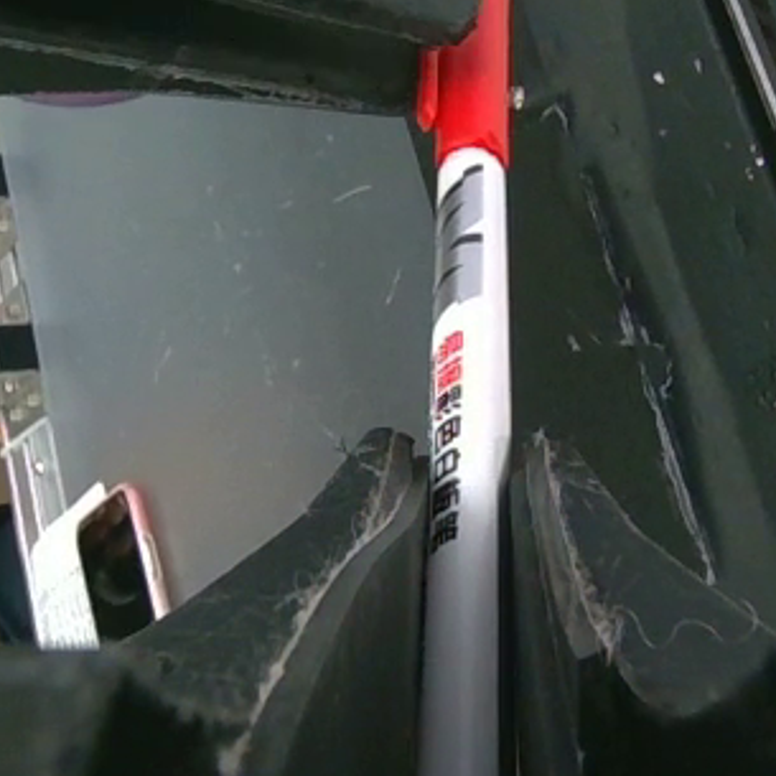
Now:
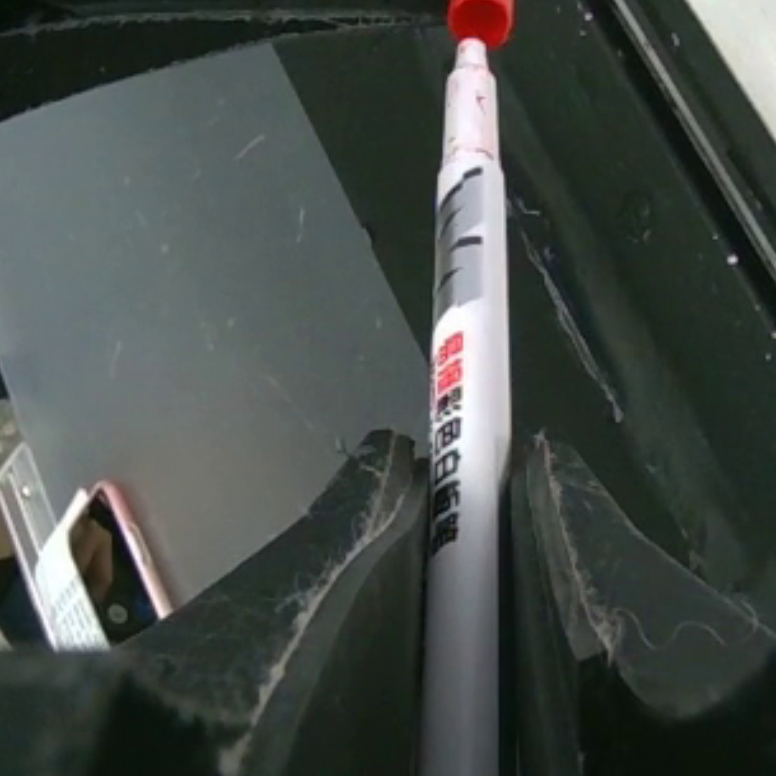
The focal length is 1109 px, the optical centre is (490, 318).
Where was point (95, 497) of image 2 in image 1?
[113, 497]
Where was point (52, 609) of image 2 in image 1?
[45, 592]
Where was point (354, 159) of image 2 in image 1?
hidden
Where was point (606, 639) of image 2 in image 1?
on the gripper
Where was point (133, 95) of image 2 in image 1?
[233, 104]
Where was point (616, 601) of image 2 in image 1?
on the gripper
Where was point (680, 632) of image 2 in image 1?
on the gripper
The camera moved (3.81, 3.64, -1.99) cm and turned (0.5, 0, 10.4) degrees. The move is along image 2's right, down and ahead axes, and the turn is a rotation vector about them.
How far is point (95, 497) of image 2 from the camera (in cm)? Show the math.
In image 1: (113, 497)
Lens distortion: small
Without the rotation = (113, 497) rotated by (-0.5, 0, -10.4) degrees = (152, 572)
Parallax in y = 572 - 497 = 75 px
Pixels from centre = 572 - 318 = 254 px
Depth = (focal length * move down - pixels from centre * move ahead) / parallax = (1109 * 3.64 - 254 * (-1.99)) / 75 = (4036.76 - (-505.46)) / 75 = 4542.22 / 75 = 60.6 cm
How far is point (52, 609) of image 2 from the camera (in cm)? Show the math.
In image 1: (45, 592)
Lens distortion: small
Without the rotation = (45, 592) rotated by (-0.5, 0, -10.4) degrees = (102, 678)
Parallax in y = 678 - 609 = 69 px
Pixels from centre = 678 - 318 = 360 px
Depth = (focal length * move down - pixels from centre * move ahead) / parallax = (1109 * 3.64 - 360 * (-1.99)) / 69 = (4036.76 - (-716.4)) / 69 = 4753.16 / 69 = 68.9 cm
